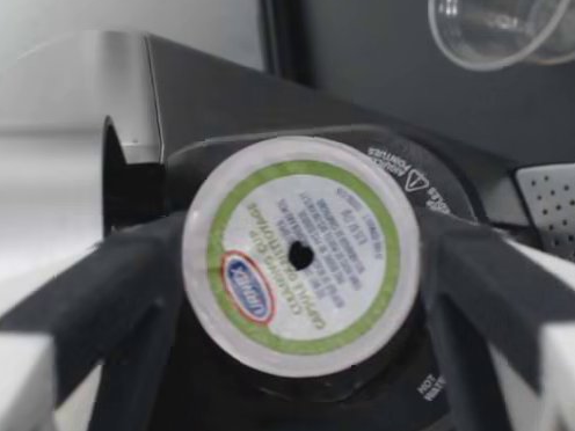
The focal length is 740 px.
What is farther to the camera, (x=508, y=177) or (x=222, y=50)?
(x=222, y=50)

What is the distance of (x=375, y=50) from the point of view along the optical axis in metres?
0.554

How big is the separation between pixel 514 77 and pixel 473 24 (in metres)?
0.052

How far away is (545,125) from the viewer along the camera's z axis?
1.442 ft

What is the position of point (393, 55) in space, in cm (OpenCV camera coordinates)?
(7.8, -11.8, 53.8)

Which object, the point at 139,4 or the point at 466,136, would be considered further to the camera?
the point at 139,4

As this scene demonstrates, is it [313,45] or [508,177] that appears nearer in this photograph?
[508,177]

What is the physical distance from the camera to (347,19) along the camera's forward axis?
578 millimetres

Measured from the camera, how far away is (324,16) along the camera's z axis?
60.0 centimetres

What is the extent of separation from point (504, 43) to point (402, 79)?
0.100 metres

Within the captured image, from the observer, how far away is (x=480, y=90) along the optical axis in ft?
1.568

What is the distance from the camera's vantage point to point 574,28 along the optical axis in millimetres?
429

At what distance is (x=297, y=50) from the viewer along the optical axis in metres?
0.622

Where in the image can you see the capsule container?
[398, 166]

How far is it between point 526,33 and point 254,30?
260mm

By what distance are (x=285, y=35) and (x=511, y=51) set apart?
0.238 meters

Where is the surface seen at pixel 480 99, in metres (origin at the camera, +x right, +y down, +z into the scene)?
(0.125, -0.076, 0.477)

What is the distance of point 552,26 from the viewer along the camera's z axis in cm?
36.6
